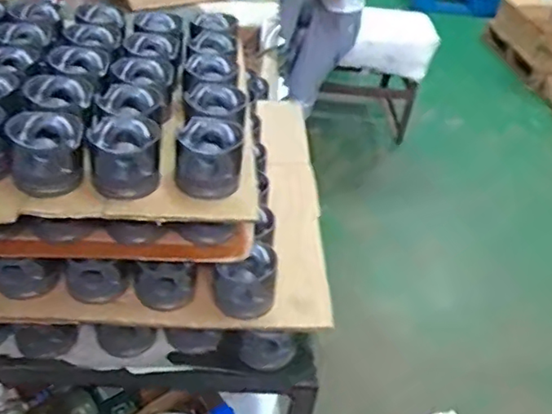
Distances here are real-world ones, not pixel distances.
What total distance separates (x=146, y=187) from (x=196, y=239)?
109mm

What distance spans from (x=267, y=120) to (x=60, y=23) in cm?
43.3

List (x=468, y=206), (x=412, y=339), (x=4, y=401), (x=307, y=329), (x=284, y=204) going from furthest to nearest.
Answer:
1. (x=468, y=206)
2. (x=412, y=339)
3. (x=4, y=401)
4. (x=284, y=204)
5. (x=307, y=329)

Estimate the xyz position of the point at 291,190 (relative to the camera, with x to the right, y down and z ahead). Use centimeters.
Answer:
(2.8, -3.1, 109.1)

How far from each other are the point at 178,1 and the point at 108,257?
149.1cm

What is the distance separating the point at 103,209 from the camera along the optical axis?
734 mm

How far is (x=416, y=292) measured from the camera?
2287mm

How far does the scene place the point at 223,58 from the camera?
996 millimetres

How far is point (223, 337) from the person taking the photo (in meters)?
0.88

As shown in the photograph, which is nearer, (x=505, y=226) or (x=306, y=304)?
(x=306, y=304)

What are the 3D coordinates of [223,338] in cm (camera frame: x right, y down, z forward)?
(-7.8, 19.4, 88.0)

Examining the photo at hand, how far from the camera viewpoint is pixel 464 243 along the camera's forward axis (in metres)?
2.34

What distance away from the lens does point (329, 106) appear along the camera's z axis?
2.93 metres

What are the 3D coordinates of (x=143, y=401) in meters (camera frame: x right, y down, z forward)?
(-0.260, 0.383, 1.172)

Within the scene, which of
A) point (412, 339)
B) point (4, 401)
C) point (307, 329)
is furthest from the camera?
point (412, 339)

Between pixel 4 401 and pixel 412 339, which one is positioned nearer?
pixel 4 401

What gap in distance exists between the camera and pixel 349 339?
226.5 centimetres

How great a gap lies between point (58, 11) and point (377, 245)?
5.291ft

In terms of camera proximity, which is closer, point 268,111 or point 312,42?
point 268,111

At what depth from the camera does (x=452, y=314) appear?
2223 mm

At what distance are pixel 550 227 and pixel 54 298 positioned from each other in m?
2.17

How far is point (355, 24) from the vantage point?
255.5 cm

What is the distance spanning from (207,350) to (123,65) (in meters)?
0.45
